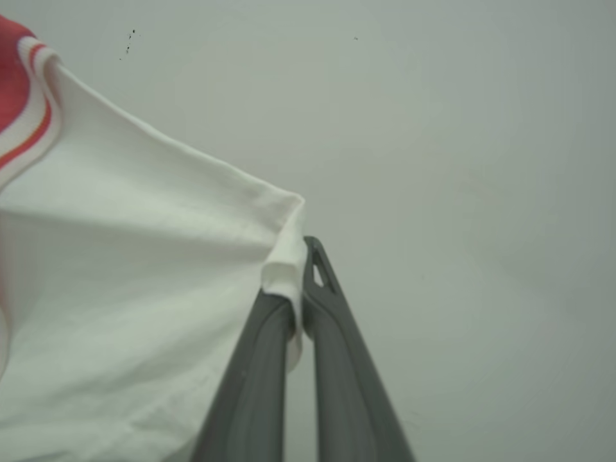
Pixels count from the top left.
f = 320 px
So how far is point (299, 63) from point (403, 161)? Measure in millimeters. Roughly is fine. Reply in plain English. distance from point (299, 63) to point (403, 161) is roughly 199 mm
What is the direct line distance between point (257, 73) and point (425, 106)? Measure in millimeters. Roughly is fine. Reply in plain English. Measured in 3D, the distance from point (257, 73) to point (425, 106) is 238 mm.
Compute the depth of point (425, 106) in camera coordinates. Measure in millimeters. Roughly is fine. Reply in plain English. The z-distance from the camera to point (425, 106) is 431 mm.
Need depth of point (331, 90) from the camera. Measure in millimeters. Roughly is fine. Reply in plain English. Seen from the camera, point (331, 90) lies at a depth of 434 mm.
